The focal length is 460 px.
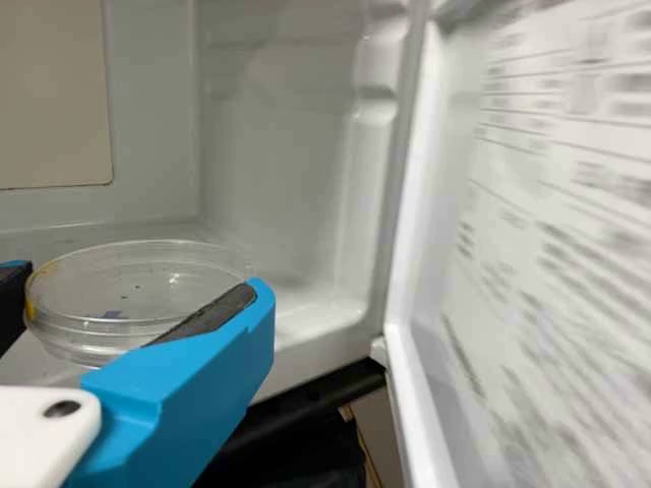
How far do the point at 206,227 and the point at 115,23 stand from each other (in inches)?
7.73

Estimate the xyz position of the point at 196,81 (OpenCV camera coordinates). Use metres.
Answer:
(-0.125, -0.157, 0.447)

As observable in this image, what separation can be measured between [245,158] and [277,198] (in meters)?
0.057

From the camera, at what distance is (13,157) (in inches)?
15.21

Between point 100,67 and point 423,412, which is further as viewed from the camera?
point 100,67

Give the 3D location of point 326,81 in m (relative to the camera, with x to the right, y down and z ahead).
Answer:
(0.001, -0.116, 0.330)

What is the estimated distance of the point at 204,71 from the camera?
439mm

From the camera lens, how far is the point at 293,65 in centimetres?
35.1

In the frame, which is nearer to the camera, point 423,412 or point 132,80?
point 423,412

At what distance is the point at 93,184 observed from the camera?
42.9cm

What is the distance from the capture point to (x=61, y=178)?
41.3 centimetres

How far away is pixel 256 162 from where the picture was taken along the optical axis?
1.324ft

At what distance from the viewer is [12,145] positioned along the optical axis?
383 millimetres

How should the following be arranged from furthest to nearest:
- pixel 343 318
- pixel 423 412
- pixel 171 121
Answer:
pixel 171 121 > pixel 343 318 > pixel 423 412

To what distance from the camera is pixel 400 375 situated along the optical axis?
0.820ft

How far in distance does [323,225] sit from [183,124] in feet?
0.657

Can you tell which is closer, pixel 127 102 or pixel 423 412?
pixel 423 412

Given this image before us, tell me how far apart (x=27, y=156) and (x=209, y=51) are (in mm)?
182

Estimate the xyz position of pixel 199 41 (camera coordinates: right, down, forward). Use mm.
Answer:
(-118, -191, 435)

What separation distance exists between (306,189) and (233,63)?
14.1cm

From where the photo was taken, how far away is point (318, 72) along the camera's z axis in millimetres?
332

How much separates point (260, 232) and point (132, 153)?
0.493 feet

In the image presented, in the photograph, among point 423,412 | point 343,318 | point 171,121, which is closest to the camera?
point 423,412
